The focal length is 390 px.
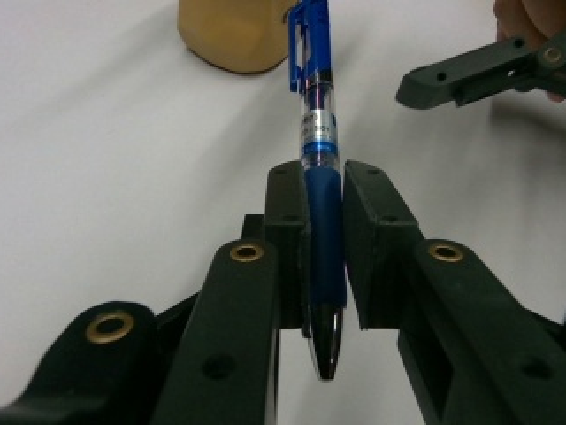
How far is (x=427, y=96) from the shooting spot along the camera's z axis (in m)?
0.135

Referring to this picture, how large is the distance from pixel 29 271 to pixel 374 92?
0.667ft

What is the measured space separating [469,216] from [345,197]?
0.119 m

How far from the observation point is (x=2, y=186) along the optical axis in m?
0.167

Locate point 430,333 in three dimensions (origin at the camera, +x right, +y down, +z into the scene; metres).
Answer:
(0.027, 0.022, 0.068)

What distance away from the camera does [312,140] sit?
10.4 cm

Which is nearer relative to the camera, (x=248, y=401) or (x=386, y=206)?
(x=248, y=401)

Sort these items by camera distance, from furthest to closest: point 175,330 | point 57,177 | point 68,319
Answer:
1. point 57,177
2. point 68,319
3. point 175,330

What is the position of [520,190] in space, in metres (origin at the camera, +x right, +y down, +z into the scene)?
(0.129, -0.012, 0.203)

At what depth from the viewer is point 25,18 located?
24.1cm

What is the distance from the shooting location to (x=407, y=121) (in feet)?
0.742

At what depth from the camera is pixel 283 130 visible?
0.685 ft

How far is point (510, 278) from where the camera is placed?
0.550 feet

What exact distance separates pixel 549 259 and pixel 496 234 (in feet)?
0.086

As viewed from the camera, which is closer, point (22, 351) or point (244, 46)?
point (22, 351)

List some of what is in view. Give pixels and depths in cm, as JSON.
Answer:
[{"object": "pen", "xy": [321, 133], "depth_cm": 10.5}]

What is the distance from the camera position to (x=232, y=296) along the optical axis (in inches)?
2.49

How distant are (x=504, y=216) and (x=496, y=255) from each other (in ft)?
0.089
